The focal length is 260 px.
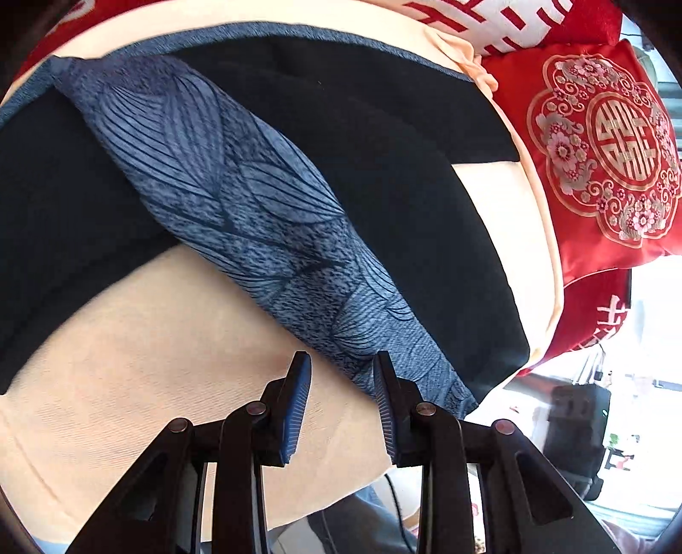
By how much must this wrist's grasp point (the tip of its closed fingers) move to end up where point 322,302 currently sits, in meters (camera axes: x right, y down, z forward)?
(-0.008, -0.029, -0.013)

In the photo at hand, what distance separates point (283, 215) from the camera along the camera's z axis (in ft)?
0.327

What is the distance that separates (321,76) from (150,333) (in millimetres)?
200

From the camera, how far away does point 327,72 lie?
150 millimetres

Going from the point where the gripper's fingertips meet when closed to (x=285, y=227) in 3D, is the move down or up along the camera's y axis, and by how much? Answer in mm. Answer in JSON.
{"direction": "up", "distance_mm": 59}

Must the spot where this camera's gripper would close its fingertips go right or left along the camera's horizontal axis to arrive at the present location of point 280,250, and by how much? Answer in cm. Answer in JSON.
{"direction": "left", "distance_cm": 2.5}

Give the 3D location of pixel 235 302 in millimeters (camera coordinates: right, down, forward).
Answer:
(-54, 7, 128)

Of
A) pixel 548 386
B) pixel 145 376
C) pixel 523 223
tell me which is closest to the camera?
pixel 145 376

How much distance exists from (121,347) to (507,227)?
0.341m

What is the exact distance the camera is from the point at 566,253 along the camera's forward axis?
291mm

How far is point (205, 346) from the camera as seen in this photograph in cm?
11.9

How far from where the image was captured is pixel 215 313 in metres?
0.123

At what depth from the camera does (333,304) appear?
0.118 metres

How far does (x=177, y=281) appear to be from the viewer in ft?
0.374

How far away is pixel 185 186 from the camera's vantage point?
8.3 centimetres

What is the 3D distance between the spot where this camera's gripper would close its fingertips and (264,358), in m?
0.041

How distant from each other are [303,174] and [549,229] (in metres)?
0.365

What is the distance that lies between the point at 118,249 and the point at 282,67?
158mm

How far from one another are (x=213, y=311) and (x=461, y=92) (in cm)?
34.2

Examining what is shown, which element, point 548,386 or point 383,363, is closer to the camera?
point 383,363

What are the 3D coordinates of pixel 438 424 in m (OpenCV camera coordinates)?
(0.028, 0.040, 0.067)

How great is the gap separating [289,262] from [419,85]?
0.228 metres

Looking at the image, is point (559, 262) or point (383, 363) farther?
point (559, 262)

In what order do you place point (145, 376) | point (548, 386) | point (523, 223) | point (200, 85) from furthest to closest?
1. point (548, 386)
2. point (523, 223)
3. point (145, 376)
4. point (200, 85)

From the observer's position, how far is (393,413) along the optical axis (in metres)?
0.077

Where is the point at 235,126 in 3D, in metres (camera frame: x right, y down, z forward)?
(-0.041, -0.063, 0.082)

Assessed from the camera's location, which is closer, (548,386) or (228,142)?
(228,142)
